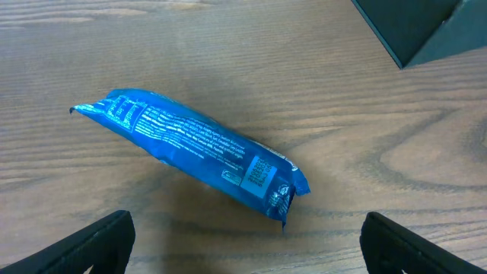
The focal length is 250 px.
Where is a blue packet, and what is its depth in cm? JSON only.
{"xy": [181, 136], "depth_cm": 17.6}
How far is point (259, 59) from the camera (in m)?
0.25
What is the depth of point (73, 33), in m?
0.27
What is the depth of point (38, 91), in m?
0.23
